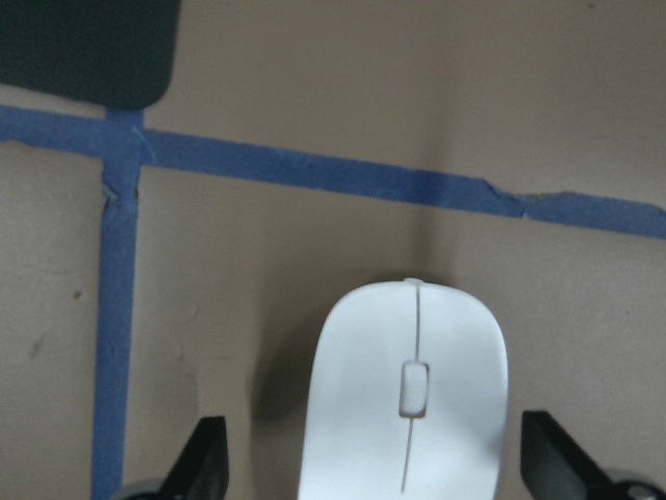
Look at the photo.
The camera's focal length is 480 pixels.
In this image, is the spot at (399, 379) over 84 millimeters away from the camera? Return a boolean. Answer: true
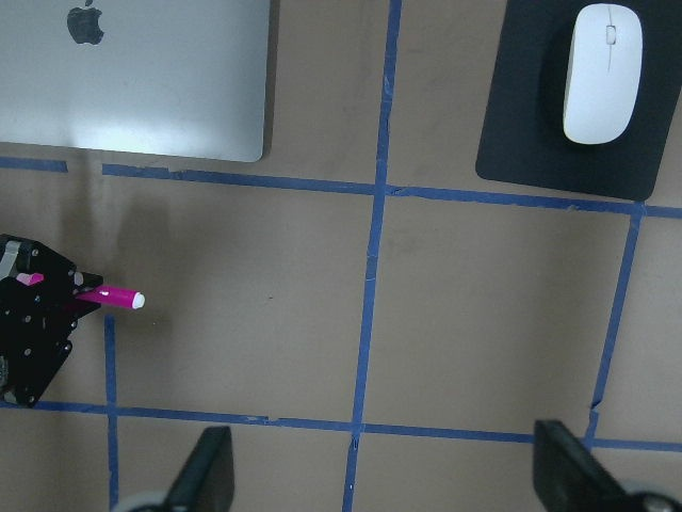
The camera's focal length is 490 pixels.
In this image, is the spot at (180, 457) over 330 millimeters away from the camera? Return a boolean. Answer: true
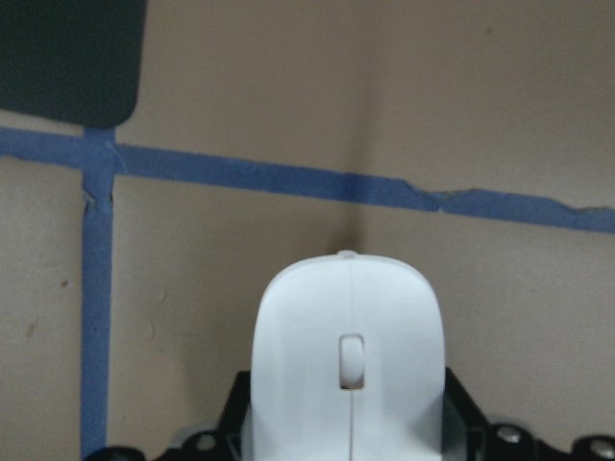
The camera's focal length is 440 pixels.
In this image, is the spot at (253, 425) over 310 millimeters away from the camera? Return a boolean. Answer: false
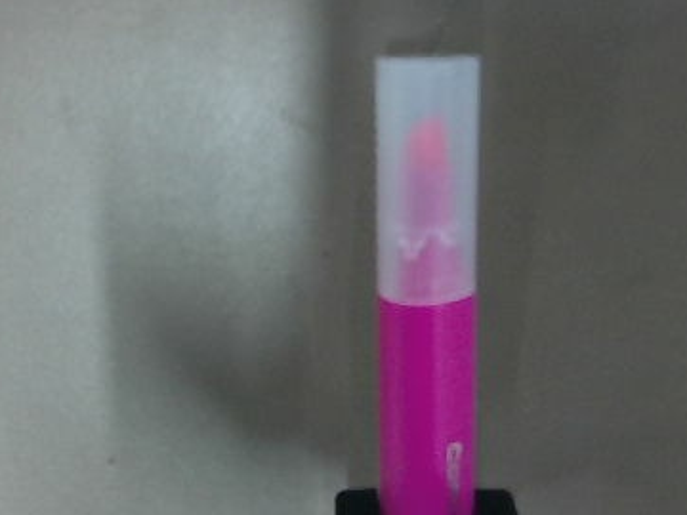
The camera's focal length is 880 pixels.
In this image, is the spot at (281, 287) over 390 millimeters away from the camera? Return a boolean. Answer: false
